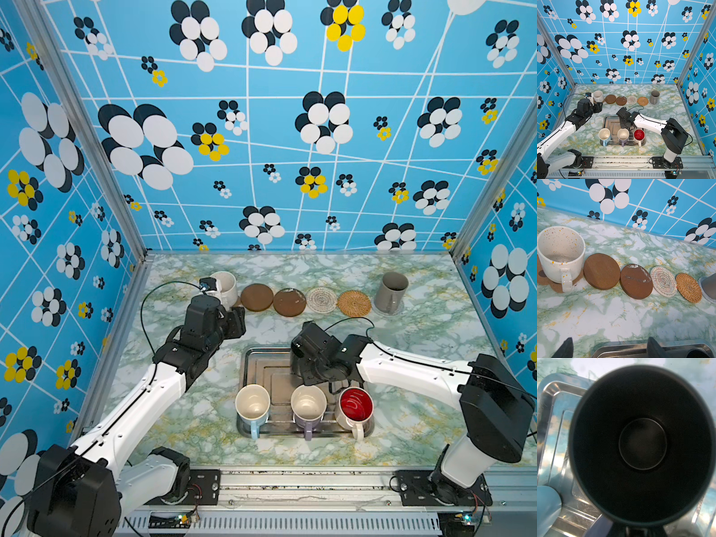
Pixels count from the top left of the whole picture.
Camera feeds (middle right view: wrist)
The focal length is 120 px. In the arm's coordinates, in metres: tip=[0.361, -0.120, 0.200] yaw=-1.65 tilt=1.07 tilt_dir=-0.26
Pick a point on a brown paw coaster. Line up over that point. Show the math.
Brown paw coaster: pixel (539, 273)
Where the gripper would land: (580, 352)
Gap right in the image ≈ -0.118 m
Gap up in the image ≈ 0.152 m
Image right, in the arm's axes = (cos(yaw), sin(yaw)) = (cos(-1.65), sin(-1.65)) = (-0.079, -0.997)
Image up, in the arm's axes = (-sin(yaw), cos(yaw)) = (0.997, -0.079)
Move = gap right × image right + gap up × image up = -0.118 × (-0.079, -0.997) + 0.152 × (0.997, -0.079) = (0.161, 0.106) m
New position = tip + move = (0.361, -0.120) + (0.161, 0.106) = (0.522, -0.014) m
Distance to move = √(0.161² + 0.106²) = 0.193 m
Lined up to begin with (within 0.02 m)? 0.193 ≥ 0.02, so no
